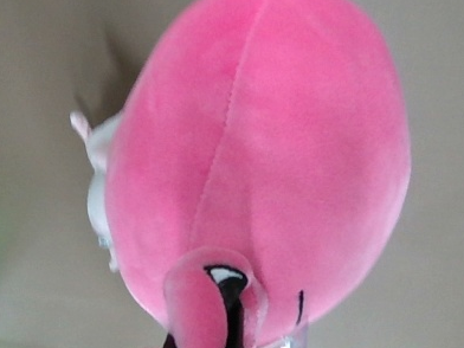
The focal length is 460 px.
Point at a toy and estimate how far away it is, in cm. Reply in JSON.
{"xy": [253, 160], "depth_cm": 15.9}
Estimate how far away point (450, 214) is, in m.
0.587
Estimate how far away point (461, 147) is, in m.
0.520
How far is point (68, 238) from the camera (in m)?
0.720
